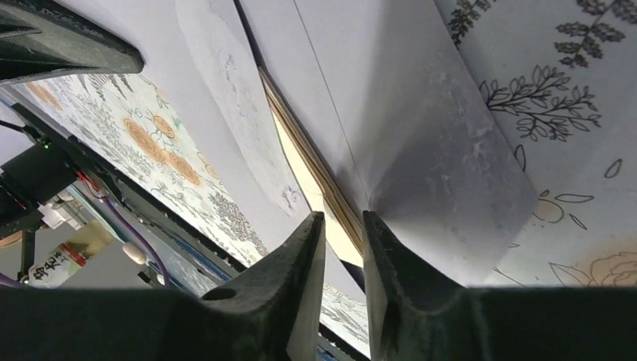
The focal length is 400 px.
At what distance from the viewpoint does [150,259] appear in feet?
2.860

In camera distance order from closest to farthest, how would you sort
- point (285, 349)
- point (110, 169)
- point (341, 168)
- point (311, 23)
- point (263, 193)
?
point (285, 349), point (311, 23), point (341, 168), point (263, 193), point (110, 169)

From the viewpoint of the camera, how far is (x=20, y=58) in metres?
0.171

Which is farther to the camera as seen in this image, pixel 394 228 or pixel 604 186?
pixel 394 228

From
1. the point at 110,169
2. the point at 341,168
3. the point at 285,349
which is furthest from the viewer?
the point at 110,169

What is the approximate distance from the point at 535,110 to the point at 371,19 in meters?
0.041

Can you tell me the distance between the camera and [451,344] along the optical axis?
42mm

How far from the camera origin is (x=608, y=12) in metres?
0.060

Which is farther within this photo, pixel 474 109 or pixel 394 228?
pixel 394 228

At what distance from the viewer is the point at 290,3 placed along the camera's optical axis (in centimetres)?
10.1

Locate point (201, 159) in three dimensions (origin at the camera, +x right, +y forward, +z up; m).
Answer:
(-0.067, 0.235, 0.012)

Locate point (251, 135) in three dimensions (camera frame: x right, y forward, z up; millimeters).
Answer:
(-27, 166, 19)

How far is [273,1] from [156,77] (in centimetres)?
10.8

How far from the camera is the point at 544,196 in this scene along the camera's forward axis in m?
0.094

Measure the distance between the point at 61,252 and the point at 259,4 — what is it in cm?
109.9

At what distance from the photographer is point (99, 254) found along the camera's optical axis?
1.054m

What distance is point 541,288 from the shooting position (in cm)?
3.3

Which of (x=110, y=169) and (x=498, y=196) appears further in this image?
(x=110, y=169)

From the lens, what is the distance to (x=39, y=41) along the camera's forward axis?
0.160 m

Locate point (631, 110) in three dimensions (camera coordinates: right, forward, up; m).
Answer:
(0.057, 0.067, 0.013)

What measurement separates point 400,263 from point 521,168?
0.037 meters

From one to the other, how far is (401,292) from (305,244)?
0.039m

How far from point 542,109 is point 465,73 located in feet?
0.058
